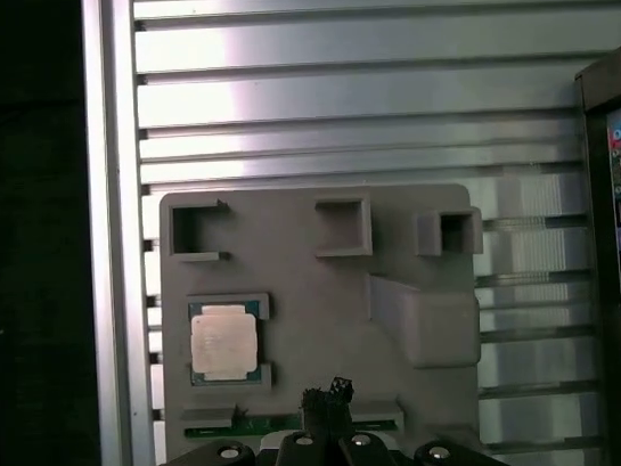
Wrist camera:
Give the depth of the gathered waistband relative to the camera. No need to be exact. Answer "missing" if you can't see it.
missing
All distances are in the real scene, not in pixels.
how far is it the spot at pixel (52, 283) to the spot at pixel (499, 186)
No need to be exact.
114 cm
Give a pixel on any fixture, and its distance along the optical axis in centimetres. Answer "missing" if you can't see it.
(321, 285), 31 cm
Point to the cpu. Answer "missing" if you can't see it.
(223, 341)
